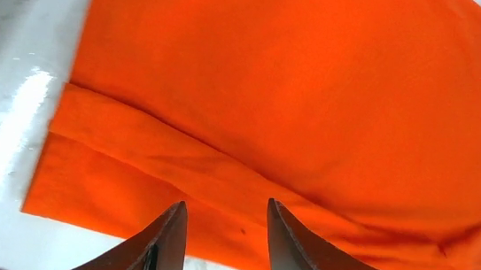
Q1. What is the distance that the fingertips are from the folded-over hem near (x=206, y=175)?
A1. 12.2 cm

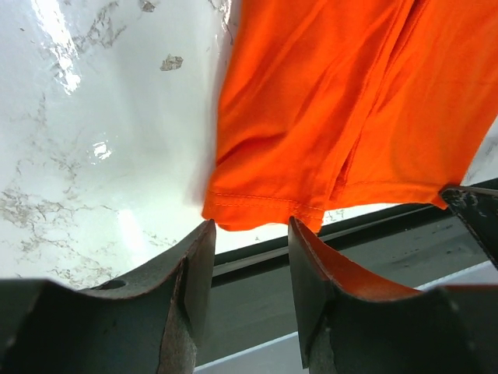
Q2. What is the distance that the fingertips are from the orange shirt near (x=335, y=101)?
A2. 9.2 cm

